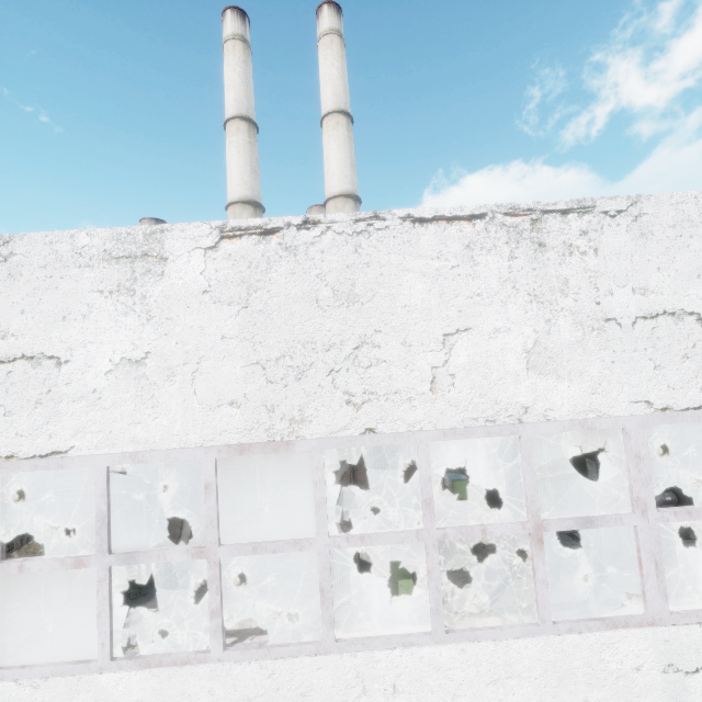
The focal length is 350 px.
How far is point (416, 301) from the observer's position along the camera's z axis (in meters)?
4.41

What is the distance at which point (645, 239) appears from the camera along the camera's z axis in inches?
177

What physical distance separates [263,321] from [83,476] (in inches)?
755

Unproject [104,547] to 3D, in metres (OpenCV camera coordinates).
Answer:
(-2.94, 2.35, 4.19)

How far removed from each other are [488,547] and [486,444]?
4.34m

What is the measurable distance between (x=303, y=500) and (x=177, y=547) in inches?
537

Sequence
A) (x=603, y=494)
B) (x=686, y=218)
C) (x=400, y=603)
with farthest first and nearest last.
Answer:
(x=603, y=494)
(x=400, y=603)
(x=686, y=218)

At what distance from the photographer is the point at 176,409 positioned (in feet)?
14.0

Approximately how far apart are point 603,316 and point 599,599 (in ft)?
26.9

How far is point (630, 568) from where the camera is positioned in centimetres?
970

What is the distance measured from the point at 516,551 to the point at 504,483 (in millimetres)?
2650

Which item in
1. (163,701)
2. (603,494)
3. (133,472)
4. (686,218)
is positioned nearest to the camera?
(163,701)

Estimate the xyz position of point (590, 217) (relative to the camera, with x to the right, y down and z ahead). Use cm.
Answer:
(308, -171, 452)

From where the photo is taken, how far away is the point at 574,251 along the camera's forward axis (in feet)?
14.7

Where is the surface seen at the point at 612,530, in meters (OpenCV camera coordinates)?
(8.89, 6.09, 11.92)

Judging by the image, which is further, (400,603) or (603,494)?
(603,494)

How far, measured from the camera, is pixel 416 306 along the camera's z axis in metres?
4.41

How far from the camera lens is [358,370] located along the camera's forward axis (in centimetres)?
434

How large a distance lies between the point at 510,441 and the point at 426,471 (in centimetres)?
1027

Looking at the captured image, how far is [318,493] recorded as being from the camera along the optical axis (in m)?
4.26

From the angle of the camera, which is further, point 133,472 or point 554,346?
point 133,472

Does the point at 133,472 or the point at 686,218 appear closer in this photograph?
the point at 686,218

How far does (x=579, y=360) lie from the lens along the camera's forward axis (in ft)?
14.4
